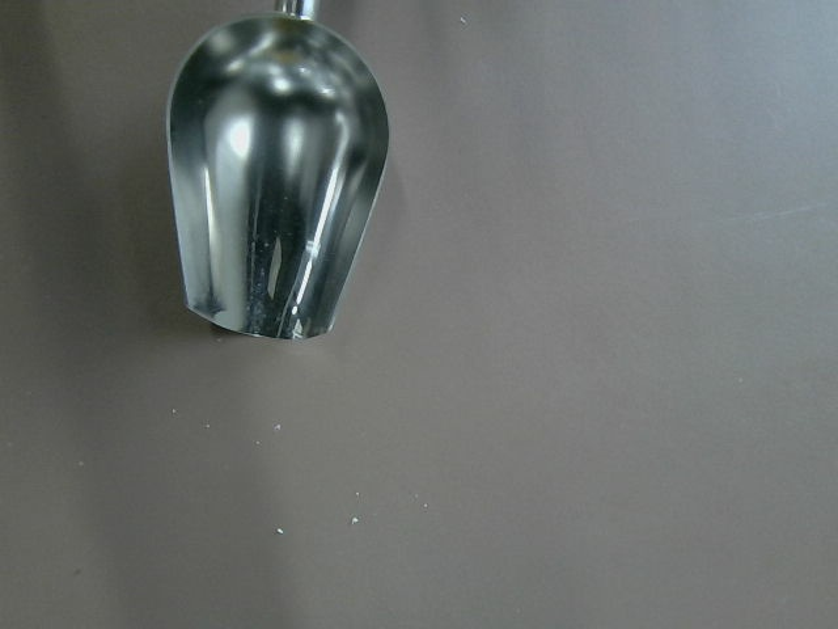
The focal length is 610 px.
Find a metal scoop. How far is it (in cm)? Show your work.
Pixel: (278, 114)
Endpoints: (170, 169), (382, 169)
Size in the image = 382 - 170 = 212 px
Actual size ≈ 9.4 cm
Distance = focal length * actual size / size in the image = 610 * 9.4 / 212 = 27.0 cm
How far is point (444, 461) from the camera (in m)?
0.32
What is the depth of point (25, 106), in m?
0.29
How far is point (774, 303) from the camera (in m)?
0.33
